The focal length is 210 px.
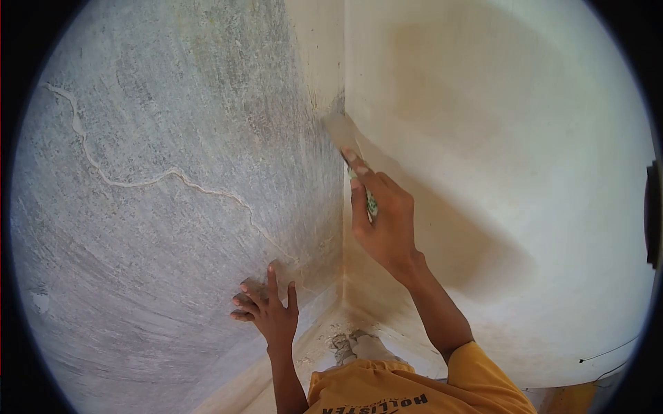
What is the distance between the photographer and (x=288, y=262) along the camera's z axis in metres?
0.408

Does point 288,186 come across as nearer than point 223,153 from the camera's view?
No

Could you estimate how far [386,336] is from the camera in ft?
4.386

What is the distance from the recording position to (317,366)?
1.238 m

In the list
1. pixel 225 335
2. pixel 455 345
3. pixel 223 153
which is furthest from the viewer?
pixel 225 335

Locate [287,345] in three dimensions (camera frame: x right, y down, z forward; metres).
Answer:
(-0.099, 0.263, 0.360)

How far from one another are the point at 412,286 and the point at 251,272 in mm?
244

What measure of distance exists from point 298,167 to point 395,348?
61.05 inches

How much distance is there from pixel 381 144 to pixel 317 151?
98mm

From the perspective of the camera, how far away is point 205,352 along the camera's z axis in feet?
0.941

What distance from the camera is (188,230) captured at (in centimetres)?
17.7

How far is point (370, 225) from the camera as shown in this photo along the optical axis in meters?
0.254

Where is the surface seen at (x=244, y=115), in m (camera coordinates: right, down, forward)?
(-0.086, -0.092, 0.169)

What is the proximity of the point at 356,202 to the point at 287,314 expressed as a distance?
10.51 inches

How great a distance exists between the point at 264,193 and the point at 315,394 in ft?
1.606

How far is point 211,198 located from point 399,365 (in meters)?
0.679

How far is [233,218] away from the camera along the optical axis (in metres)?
0.225

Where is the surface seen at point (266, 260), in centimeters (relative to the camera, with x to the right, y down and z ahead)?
(-11.6, 7.5, 33.3)

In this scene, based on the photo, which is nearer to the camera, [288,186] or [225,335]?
[288,186]

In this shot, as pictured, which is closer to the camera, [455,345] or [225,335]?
[455,345]

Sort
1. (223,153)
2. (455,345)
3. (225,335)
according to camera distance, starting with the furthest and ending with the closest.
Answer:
1. (225,335)
2. (455,345)
3. (223,153)

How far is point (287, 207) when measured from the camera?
0.309 m

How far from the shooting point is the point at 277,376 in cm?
34.1
